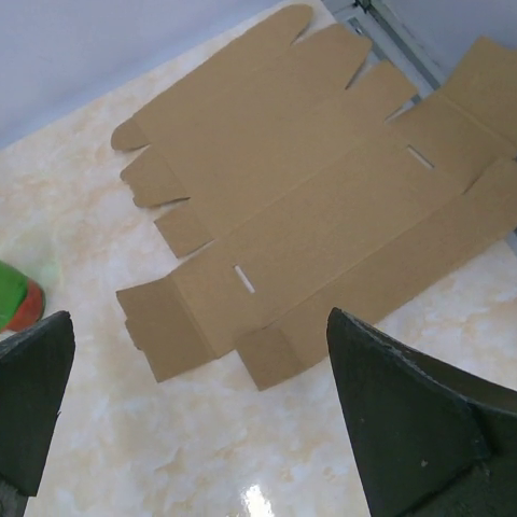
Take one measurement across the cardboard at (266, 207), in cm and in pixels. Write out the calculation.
Physical size: about 36.0 cm
Endpoints: (121, 306), (502, 47)
Size in pixels = sqrt((502 - 121)^2 + (306 - 47)^2) = 461 px
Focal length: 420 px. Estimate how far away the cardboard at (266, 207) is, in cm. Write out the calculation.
Distance from the camera = focal length * physical size / size in pixels = 420 * 36.0 / 461 = 32.8 cm
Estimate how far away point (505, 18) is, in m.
0.30
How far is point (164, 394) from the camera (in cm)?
33.7
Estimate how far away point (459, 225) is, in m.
0.32
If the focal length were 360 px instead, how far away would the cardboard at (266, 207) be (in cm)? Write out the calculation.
Distance from the camera = focal length * physical size / size in pixels = 360 * 36.0 / 461 = 28.1 cm
